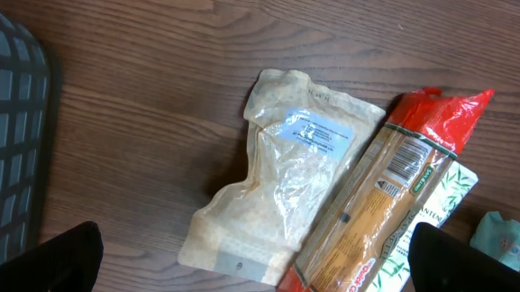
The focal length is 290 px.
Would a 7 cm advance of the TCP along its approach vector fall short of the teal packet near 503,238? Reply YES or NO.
YES

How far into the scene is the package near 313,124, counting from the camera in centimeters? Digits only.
28.3

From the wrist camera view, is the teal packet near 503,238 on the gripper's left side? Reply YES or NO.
NO

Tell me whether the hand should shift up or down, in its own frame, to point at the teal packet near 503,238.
down

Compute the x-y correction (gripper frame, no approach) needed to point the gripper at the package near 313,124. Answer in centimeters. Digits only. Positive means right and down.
+6.1, +4.2

